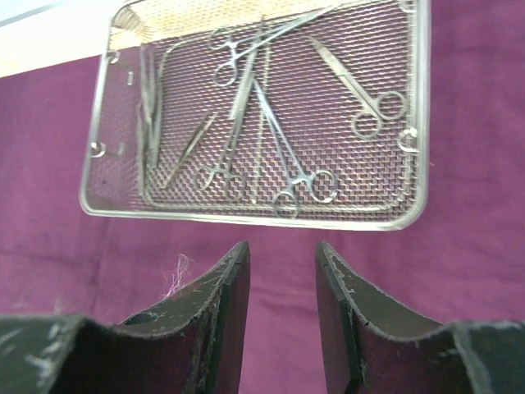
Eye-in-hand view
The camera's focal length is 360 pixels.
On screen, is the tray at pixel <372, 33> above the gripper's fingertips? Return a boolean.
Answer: true
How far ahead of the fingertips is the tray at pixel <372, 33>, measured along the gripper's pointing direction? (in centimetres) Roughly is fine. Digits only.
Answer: 26
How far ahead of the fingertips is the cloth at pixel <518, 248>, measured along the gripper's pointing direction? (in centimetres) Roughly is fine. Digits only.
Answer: 6
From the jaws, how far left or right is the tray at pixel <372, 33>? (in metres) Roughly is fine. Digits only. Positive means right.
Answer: 0.08
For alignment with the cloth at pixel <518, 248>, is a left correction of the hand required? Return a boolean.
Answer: false
